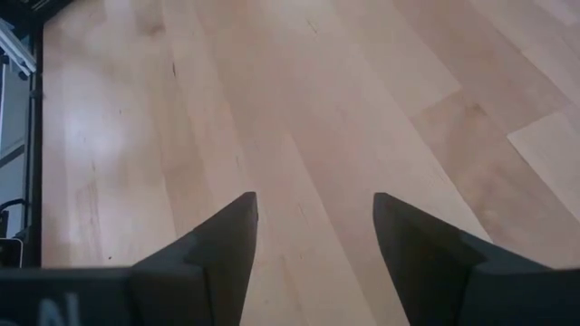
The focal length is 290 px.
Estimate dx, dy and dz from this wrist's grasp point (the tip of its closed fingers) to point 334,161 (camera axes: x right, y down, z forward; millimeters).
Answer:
(27, -19, 132)

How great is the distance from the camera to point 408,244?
82 millimetres

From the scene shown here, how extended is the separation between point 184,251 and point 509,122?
231mm

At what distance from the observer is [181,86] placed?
33.4 cm

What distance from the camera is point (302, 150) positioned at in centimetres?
25.5

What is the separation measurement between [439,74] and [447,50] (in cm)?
2.3

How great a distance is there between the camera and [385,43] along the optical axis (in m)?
0.259

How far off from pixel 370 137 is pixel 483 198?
0.292ft

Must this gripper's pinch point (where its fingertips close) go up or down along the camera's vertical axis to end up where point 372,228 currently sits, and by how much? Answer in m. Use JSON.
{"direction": "down", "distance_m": 0.030}

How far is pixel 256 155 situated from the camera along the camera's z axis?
26.9 cm

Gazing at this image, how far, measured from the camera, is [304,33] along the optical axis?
29.5 cm

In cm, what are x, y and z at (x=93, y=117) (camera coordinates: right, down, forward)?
(-25.0, -5.8, 37.5)

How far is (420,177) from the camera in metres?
0.214

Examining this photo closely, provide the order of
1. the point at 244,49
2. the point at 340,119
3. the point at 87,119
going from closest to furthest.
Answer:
the point at 340,119 → the point at 244,49 → the point at 87,119

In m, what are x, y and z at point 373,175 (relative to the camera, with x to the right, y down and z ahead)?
(0.065, 0.010, 0.226)

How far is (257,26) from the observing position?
1.055ft

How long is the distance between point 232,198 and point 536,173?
22.6 centimetres

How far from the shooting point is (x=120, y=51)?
1.316ft

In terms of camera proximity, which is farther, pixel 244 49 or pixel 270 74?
pixel 244 49

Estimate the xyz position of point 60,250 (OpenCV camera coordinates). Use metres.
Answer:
(-0.252, 0.097, 0.321)

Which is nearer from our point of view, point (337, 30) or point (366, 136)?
point (366, 136)

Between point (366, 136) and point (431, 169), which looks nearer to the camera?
point (431, 169)

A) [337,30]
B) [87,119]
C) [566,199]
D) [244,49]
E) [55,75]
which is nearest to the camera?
[566,199]

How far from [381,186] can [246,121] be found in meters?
0.140

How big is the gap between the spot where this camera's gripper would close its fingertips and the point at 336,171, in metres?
0.132

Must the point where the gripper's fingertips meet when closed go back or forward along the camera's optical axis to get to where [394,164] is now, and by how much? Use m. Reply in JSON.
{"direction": "forward", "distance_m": 0.114}
